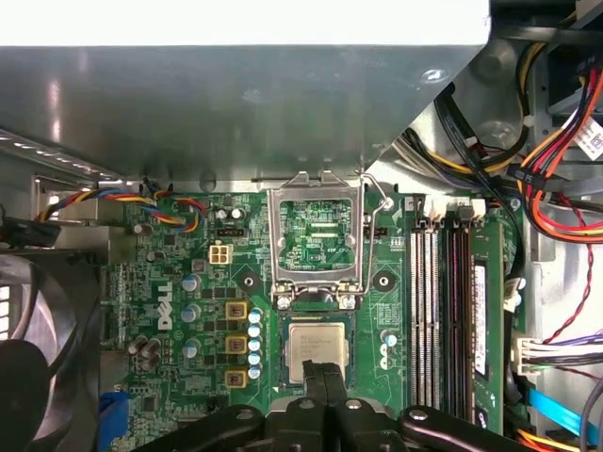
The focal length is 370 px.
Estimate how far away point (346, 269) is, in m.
0.20
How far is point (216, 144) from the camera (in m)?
0.14
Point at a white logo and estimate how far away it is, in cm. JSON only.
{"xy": [166, 306], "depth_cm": 20.7}
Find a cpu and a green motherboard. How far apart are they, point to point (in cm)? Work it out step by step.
Cpu: pixel (316, 344), depth ≈ 20.0 cm
Green motherboard: pixel (151, 272), depth ≈ 20.7 cm
Offset in the image plane ≈ 9.9 cm
Depth offset = 20.7 − 20.0 = 0.7 cm
Total distance = √(offset in the image plane² + depth offset²) = √(9.9² + 0.7²) = 9.9 cm
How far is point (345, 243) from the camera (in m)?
0.21
